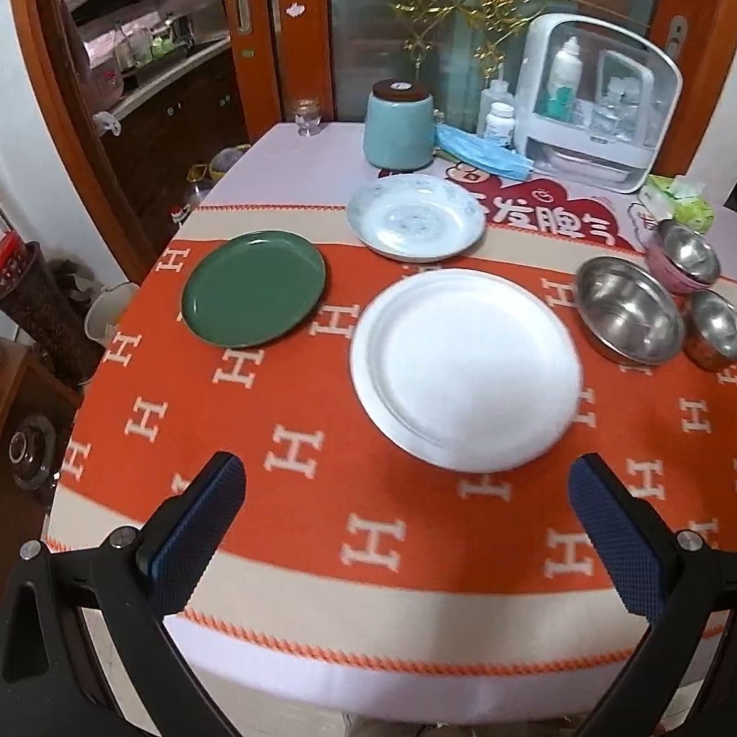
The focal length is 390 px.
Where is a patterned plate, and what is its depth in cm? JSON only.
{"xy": [414, 216], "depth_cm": 50.5}
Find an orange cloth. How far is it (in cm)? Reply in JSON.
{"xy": [305, 399], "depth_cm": 36.0}
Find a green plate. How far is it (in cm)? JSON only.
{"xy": [254, 288], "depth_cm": 42.9}
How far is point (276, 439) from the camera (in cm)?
33.6
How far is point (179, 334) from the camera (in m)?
0.40
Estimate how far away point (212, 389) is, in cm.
36.0
